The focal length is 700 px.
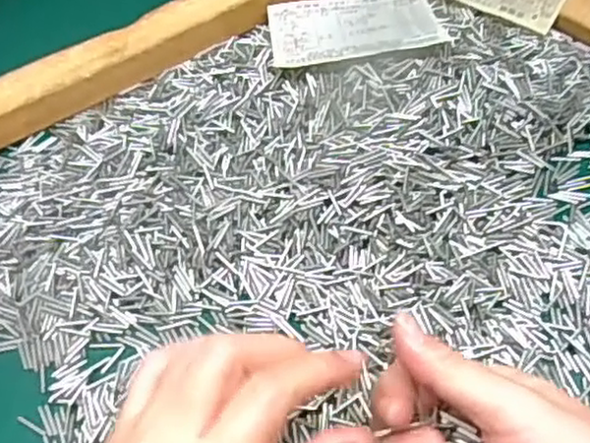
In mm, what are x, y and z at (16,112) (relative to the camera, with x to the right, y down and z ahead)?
(-180, -70, 452)

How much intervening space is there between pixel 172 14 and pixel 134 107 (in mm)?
78

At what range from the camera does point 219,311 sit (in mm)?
376

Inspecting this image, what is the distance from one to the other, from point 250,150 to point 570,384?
0.222 m

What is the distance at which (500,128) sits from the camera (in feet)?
1.378

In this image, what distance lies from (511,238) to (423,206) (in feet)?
0.167

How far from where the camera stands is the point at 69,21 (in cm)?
74.8

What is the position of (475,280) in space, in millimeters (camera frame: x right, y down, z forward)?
(94, 31, 366)

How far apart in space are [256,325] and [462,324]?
10.5 cm

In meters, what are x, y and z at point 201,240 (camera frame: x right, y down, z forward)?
(-0.052, 0.011, 0.391)

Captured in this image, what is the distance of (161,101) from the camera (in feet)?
1.506

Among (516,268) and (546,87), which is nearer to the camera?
(516,268)

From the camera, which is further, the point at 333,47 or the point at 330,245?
the point at 333,47

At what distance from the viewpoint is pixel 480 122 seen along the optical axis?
0.421m

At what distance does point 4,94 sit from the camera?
45.6 centimetres

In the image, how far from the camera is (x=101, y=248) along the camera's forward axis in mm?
394

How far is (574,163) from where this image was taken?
41.1 centimetres

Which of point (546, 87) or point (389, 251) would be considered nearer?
point (389, 251)

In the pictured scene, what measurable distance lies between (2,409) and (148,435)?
6.25 inches

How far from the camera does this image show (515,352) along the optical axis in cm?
34.1

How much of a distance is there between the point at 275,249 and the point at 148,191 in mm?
87
